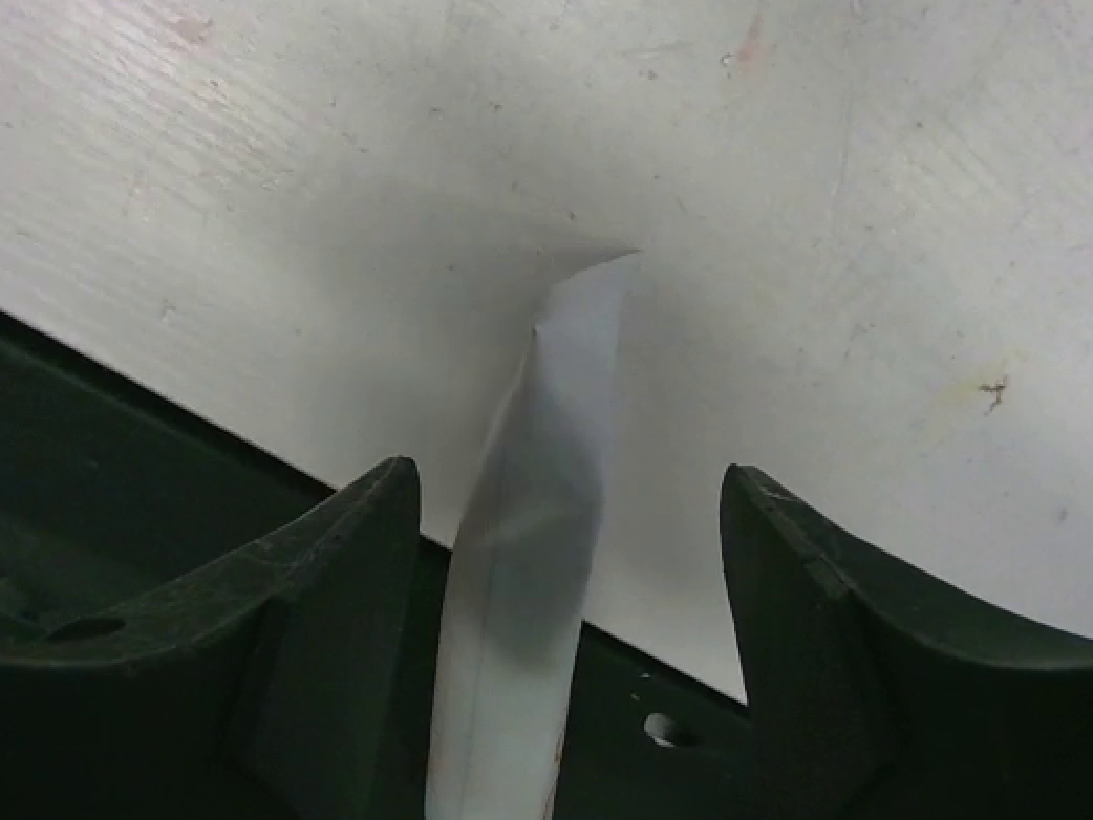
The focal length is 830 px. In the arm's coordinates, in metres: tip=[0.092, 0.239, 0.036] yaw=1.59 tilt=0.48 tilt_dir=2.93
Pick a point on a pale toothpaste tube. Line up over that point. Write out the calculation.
Pale toothpaste tube: pixel (529, 531)
Where the gripper would land: (551, 406)
Error right in the image ≈ -0.005 m
Error up in the image ≈ -0.028 m
Image right, in the arm's axes = (cos(yaw), sin(yaw)) = (cos(1.59), sin(1.59)) = (-0.019, 1.000)
Image up, in the arm's axes = (-sin(yaw), cos(yaw)) = (-1.000, -0.019)
Move = error right · image right + error up · image up = -0.005 · (-0.019, 1.000) + (-0.028) · (-1.000, -0.019) = (0.028, -0.004) m
Goal = tip + move = (0.092, 0.239) + (0.028, -0.004) = (0.120, 0.235) m
Distance to move = √(0.028² + (-0.004)²) = 0.028 m
Lined up before moving (within 0.02 m)? 0.028 ≥ 0.02, so no
